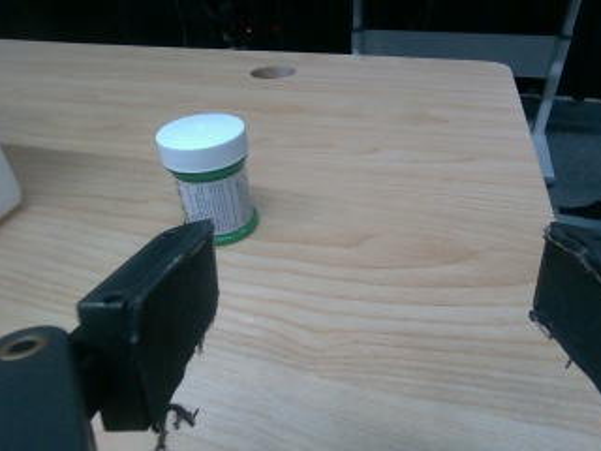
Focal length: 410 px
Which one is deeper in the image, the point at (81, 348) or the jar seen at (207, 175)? The jar seen at (207, 175).
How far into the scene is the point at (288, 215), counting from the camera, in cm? 22.7 cm.
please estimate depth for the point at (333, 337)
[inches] 6.2 in.
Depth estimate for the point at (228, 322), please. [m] 0.169 m.
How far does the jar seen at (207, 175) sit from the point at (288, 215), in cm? 5.7 cm.
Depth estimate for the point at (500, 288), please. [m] 0.172 m.
